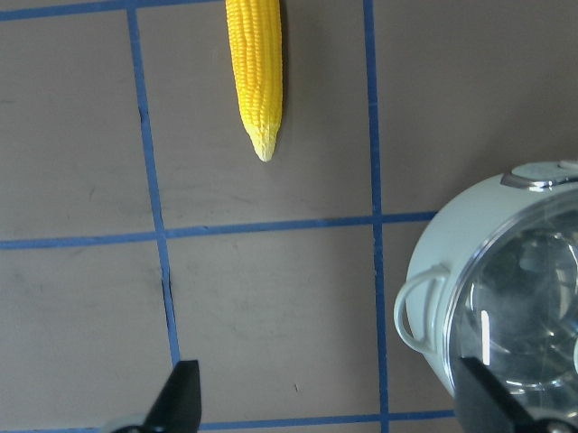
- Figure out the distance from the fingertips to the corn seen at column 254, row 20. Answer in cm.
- Approx. 33 cm.
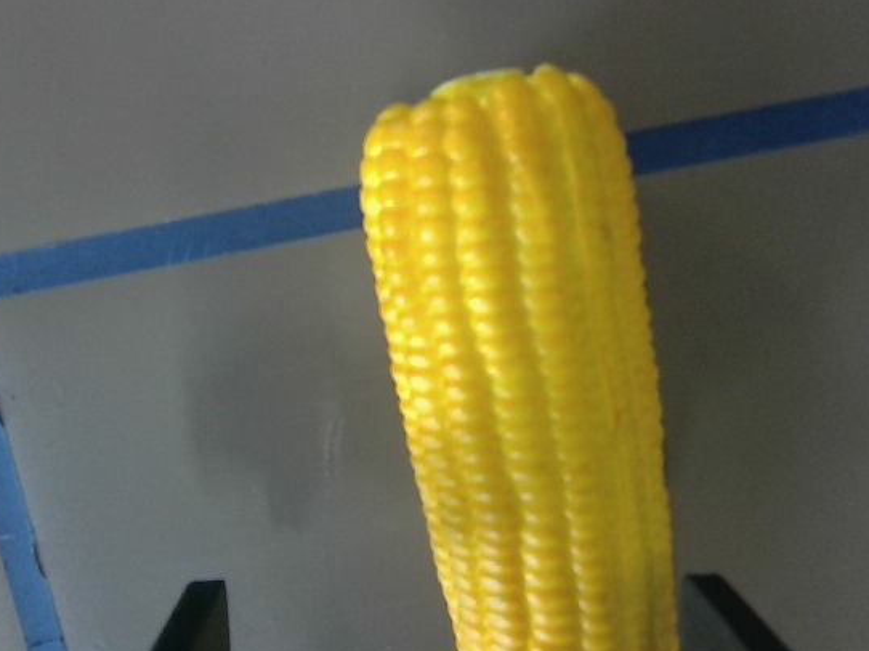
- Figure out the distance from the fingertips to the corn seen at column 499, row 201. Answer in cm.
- Approx. 9 cm.
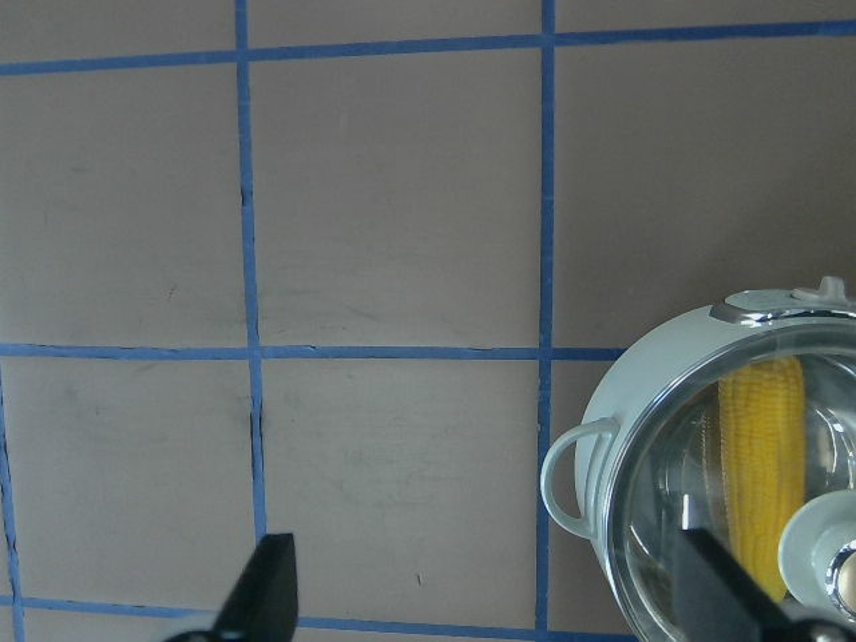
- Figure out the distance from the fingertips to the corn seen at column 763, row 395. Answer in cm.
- Approx. 29 cm.
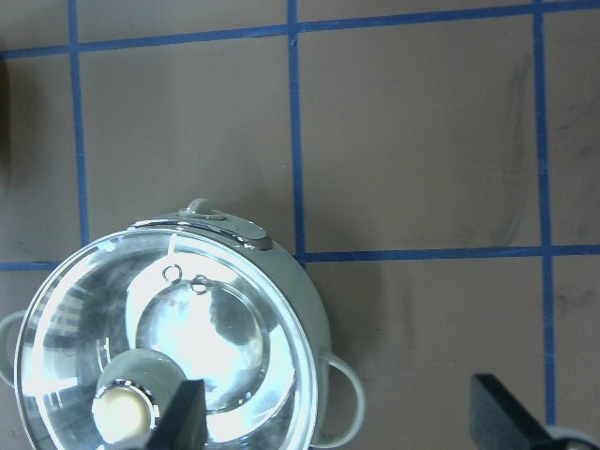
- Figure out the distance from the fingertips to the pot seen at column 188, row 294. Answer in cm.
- Approx. 29 cm.
